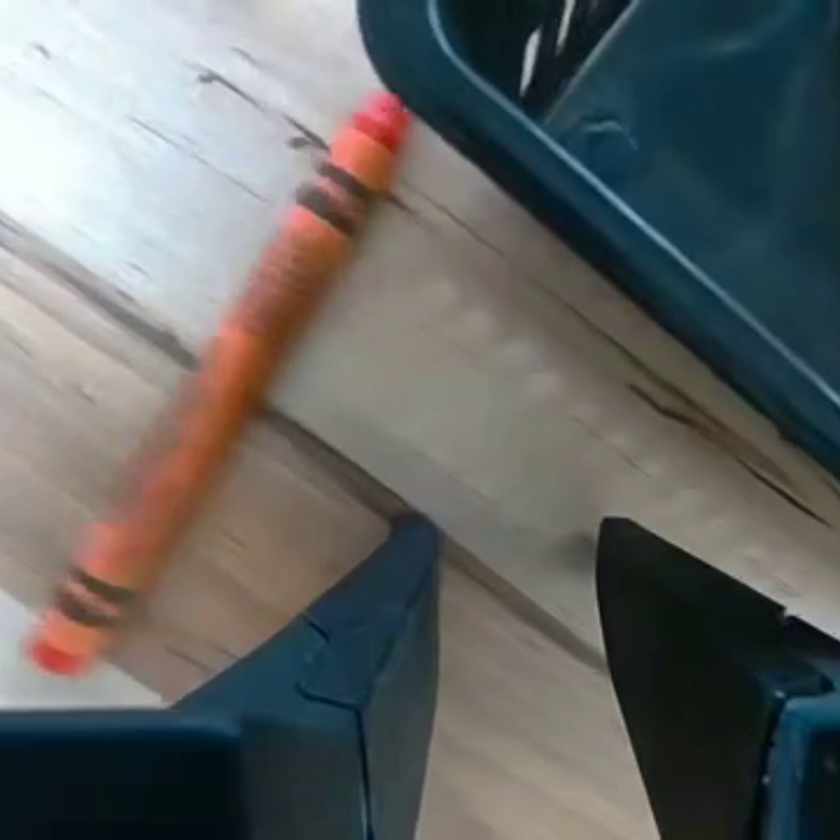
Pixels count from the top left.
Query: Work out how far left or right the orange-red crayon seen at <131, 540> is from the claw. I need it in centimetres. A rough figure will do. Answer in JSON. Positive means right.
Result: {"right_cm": -5}
